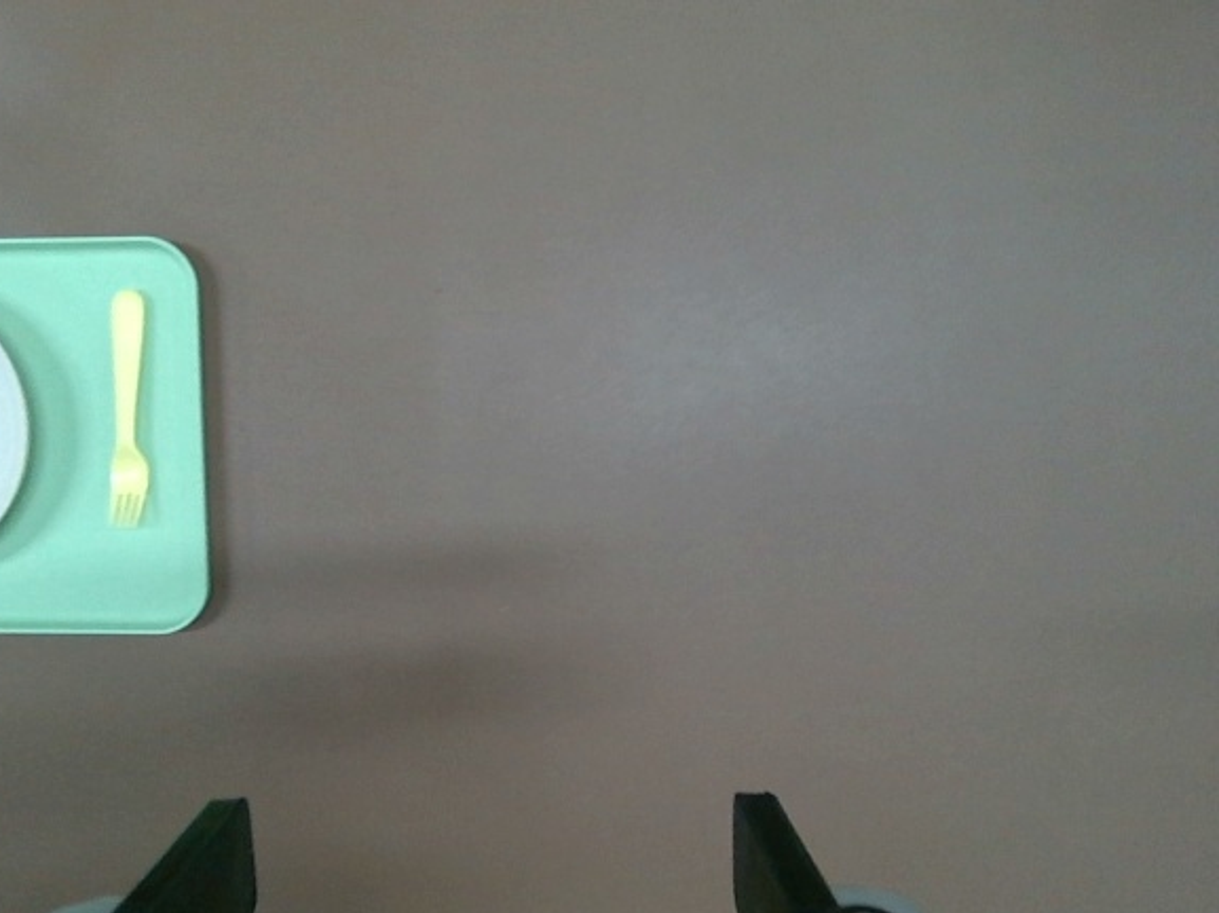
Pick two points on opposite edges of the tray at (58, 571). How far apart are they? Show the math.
Actual span ~ 26.7 cm
Edge pixels: (38, 239), (38, 630)
Span in the image = 630 - 239 = 391 px
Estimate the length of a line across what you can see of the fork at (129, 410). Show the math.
Actual span ~ 16.0 cm
Edge pixels: (129, 290), (129, 527)
Span in the image = 527 - 290 = 237 px
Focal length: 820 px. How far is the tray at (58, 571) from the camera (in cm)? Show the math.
Depth = focal length * actual span / span in the image = 820 * 26.7 / 391 = 56.0 cm
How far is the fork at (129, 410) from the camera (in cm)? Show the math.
Depth = focal length * actual span / span in the image = 820 * 16.0 / 237 = 55.4 cm
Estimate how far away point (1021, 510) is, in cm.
53.5
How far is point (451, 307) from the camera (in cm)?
54.1
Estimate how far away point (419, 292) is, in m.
0.541
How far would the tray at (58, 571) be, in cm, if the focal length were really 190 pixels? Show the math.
Depth = focal length * actual span / span in the image = 190 * 26.7 / 391 = 13.0 cm
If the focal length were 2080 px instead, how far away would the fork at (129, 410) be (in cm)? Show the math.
Depth = focal length * actual span / span in the image = 2080 * 16.0 / 237 = 140.4 cm
